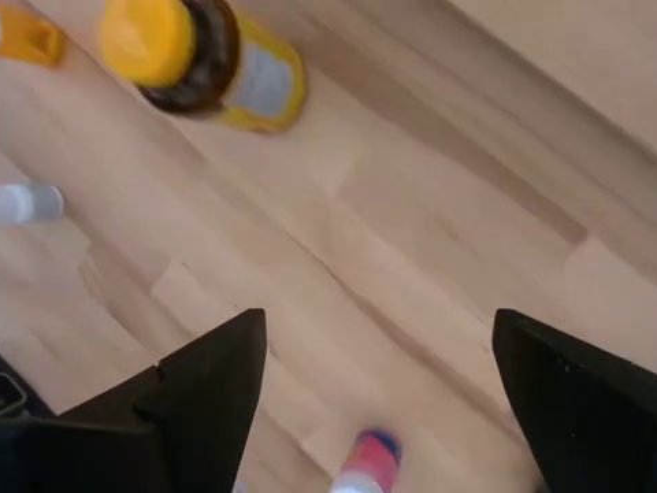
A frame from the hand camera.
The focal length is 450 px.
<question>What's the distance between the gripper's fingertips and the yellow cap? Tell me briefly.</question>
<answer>The yellow cap lies roughly 18.9 centimeters from the fingertips.</answer>
